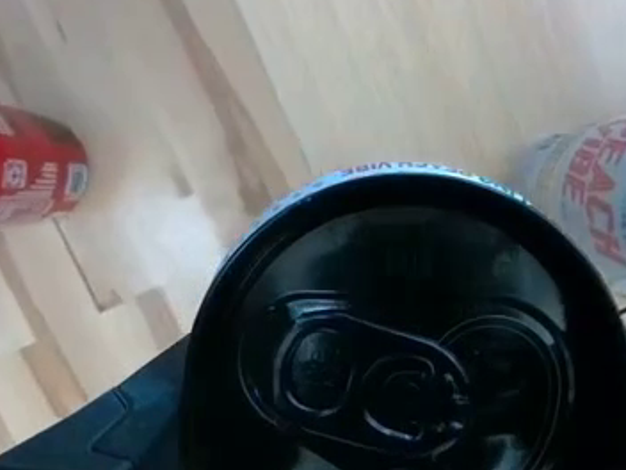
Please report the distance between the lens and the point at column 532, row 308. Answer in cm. ~7.2 cm
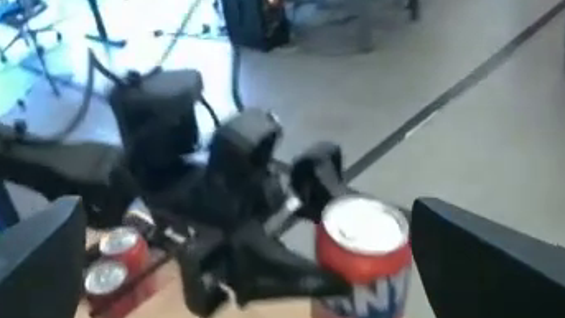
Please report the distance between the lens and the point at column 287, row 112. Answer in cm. ~303.5 cm
